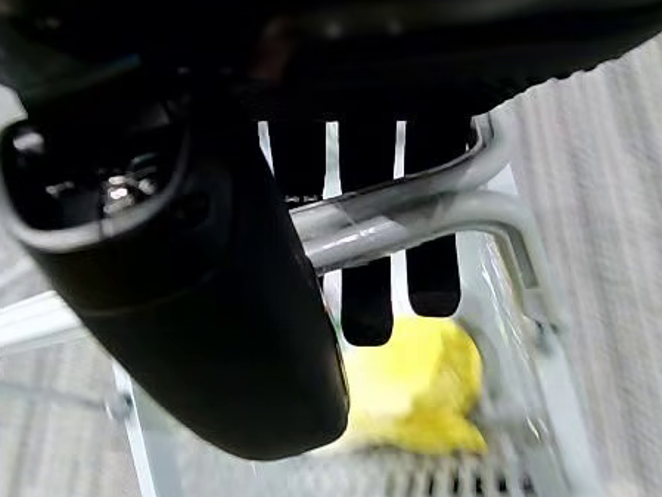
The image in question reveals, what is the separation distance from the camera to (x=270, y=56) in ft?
0.175

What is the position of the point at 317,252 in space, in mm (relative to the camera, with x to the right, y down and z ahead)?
(-3, 1, 101)

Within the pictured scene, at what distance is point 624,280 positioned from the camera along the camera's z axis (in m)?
0.586

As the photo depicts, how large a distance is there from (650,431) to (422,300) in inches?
21.71

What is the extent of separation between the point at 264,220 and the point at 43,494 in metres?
0.943

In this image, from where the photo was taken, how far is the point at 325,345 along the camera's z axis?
0.265 ft

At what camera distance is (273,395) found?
7.5 centimetres

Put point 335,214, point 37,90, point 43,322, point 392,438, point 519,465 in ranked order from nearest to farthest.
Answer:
point 37,90 < point 335,214 < point 43,322 < point 519,465 < point 392,438

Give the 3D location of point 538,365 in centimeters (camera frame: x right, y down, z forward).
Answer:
(8.1, 4.6, 17.4)

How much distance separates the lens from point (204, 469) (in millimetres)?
321

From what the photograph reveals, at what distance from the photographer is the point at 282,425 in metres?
0.081

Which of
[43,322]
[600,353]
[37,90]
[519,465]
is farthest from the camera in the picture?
[600,353]

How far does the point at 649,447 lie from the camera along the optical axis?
1.676ft

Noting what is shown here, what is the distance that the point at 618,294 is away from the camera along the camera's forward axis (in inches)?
22.92

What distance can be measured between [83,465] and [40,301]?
728 millimetres

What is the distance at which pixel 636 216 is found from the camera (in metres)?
0.610

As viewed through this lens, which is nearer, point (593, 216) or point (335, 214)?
point (335, 214)

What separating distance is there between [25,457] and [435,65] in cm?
100.7

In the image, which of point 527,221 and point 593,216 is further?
point 593,216

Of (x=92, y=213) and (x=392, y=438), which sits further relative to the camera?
(x=392, y=438)

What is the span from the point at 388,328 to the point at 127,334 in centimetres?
9.0

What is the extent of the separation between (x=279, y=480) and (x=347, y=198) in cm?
33.0

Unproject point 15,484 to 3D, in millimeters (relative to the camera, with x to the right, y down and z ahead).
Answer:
(-556, 416, 782)
